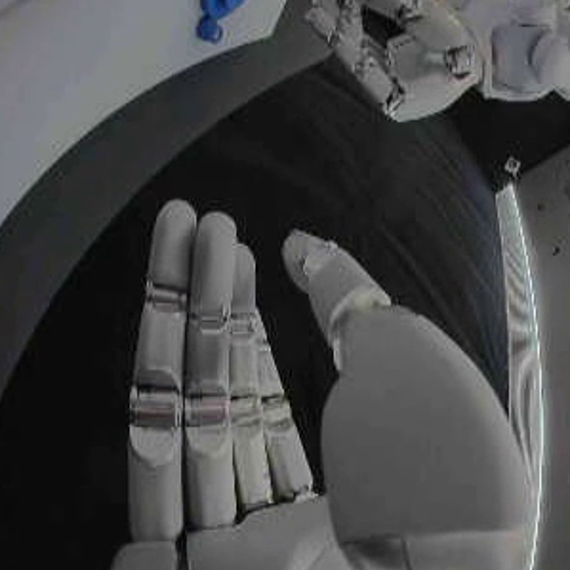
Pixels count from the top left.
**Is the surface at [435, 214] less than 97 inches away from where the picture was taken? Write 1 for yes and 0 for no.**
1

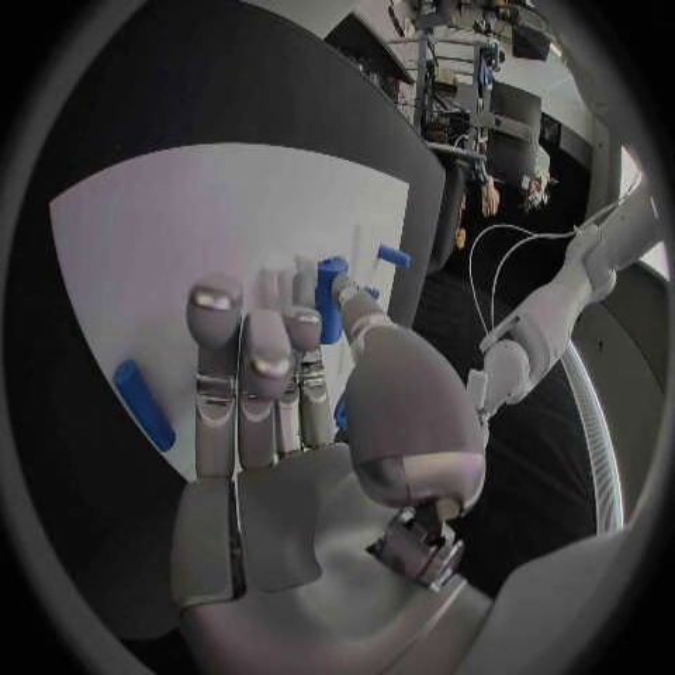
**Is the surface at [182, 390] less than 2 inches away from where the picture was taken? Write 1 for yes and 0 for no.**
0

